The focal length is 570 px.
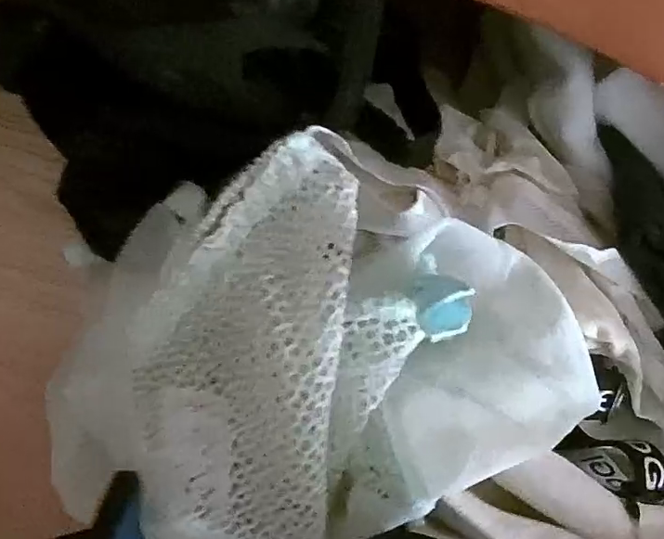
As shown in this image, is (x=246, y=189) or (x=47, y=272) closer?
(x=246, y=189)

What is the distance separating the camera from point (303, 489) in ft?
0.31

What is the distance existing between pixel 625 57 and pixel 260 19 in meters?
0.08

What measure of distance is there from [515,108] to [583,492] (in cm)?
11.1

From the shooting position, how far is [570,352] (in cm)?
10.4

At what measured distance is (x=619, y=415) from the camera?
0.14 metres

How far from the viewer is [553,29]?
4.39 inches

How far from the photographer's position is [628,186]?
5.39 inches

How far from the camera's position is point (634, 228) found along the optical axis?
12.6 centimetres

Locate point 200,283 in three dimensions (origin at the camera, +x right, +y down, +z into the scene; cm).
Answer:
(-2.4, 0.2, 10.2)

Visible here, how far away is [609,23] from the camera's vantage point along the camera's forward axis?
4.11 inches

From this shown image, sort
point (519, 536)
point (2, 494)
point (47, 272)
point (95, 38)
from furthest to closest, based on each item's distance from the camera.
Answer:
point (47, 272), point (2, 494), point (95, 38), point (519, 536)

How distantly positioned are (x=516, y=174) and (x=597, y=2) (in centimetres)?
5.4

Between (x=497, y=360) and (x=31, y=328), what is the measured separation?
5.51 inches

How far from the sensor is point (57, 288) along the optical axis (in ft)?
0.56

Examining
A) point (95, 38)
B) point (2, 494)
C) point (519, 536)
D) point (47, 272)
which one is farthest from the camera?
point (47, 272)

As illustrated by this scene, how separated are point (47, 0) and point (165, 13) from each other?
1.40 inches

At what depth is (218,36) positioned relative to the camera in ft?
0.38

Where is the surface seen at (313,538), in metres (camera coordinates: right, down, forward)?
(-0.002, 0.049, 0.096)

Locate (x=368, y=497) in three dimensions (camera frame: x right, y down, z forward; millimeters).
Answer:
(7, 39, 94)

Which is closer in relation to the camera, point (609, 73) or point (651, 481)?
point (651, 481)

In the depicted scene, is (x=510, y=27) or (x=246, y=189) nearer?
(x=246, y=189)

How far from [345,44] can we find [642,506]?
11.8 cm
